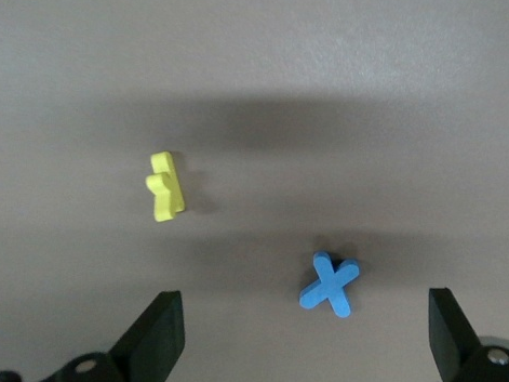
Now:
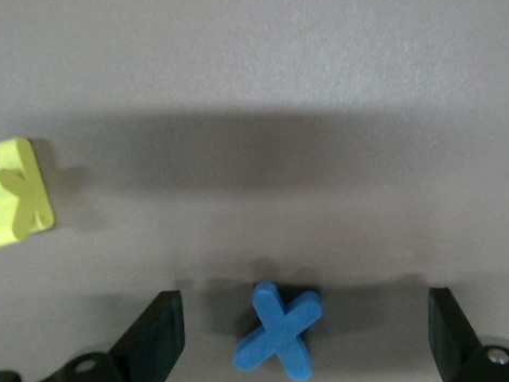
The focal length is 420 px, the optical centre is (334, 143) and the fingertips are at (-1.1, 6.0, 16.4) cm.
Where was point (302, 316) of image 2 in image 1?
[345, 274]
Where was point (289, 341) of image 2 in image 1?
[336, 290]
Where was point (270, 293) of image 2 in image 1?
[325, 259]
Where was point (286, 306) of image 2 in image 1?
[335, 267]
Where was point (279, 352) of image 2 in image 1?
[330, 297]
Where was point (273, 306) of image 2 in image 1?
[327, 267]
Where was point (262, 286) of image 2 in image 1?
[319, 254]
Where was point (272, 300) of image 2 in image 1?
[326, 263]
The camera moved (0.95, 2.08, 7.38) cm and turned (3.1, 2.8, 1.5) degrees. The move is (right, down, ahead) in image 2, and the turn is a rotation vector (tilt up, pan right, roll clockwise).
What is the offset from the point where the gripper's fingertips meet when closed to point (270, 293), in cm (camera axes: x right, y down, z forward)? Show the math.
Match in image 1: (325, 259)
Lens distortion: small
Corrected for the turn = (325, 259) rotated by (-3.1, -2.8, -1.5) degrees = (308, 285)
Disparity in x = 308 - 270 = 38 px
Pixels from centre = 308 - 334 = -26 px
Depth = (focal length × move right - pixels from centre × move ahead) / disparity = (420 × 0.95 - (-26) × 7.38) / 38 = (399 - (-191.88)) / 38 = 590.88 / 38 = 15.5 cm
Right of the camera = (x - centre x) × depth / focal length = (270 - 334) × 15.5 / 420 = -2.4 cm
Down from the camera = (y - centre y) × depth / focal length = (293 - 143) × 15.5 / 420 = 5.5 cm
Offset = (right, down, depth) - fingertips = (-2.4, 5.5, 15.5) - (-1.1, 6.0, 16.4) = (-1.3, -0.5, -0.9) cm
Is that point where the fingertips would close? yes
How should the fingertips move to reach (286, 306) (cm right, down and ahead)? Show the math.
Match in image 1: (335, 267)
Lens distortion: small
Corrected for the turn = (335, 267) rotated by (-3.1, -2.8, -1.5) degrees = (318, 292)
Disparity in x = 318 - 286 = 32 px
Pixels from centre = 318 - 334 = -16 px
Depth = (focal length × move right - pixels from centre × move ahead) / disparity = (420 × 0.95 - (-16) × 7.38) / 32 = (399 - (-118.08)) / 32 = 517.08 / 32 = 16.2 cm
Right of the camera = (x - centre x) × depth / focal length = (286 - 334) × 16.2 / 420 = -1.9 cm
Down from the camera = (y - centre y) × depth / focal length = (306 - 143) × 16.2 / 420 = 6.3 cm
Offset = (right, down, depth) - fingertips = (-1.9, 6.3, 16.2) - (-1.1, 6.0, 16.4) = (-0.8, 0.3, -0.2) cm
Is that point where the fingertips would close? yes
